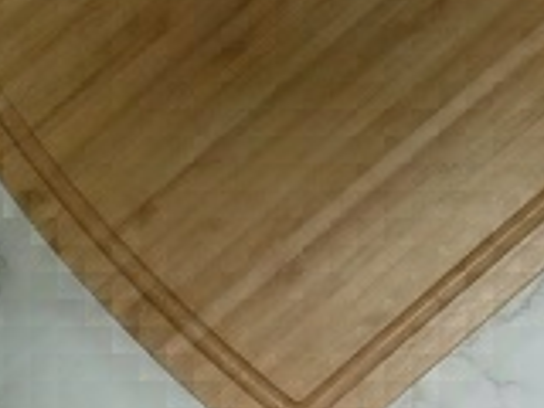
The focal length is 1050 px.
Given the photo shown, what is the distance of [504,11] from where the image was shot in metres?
0.439

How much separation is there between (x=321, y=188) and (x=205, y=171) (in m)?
0.050

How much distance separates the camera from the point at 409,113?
0.442 meters

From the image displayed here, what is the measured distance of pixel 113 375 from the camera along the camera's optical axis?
46.3 centimetres

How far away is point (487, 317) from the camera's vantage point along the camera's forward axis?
0.440m

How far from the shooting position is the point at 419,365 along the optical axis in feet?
1.435

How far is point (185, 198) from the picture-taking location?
0.448 m

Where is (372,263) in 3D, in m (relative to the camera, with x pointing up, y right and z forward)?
(-0.025, 0.042, 0.441)

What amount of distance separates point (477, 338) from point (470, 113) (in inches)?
3.73

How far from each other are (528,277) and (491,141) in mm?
58

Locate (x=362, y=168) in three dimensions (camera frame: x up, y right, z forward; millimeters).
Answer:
(15, 38, 443)

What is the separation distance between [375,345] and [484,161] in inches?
3.50

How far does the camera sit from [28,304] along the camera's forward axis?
46.7cm

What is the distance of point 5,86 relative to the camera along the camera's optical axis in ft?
1.508

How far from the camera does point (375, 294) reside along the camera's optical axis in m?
0.440

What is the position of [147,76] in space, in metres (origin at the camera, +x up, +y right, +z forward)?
(0.055, -0.054, 0.453)

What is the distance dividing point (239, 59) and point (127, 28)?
0.170 ft

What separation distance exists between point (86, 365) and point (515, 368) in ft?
0.601
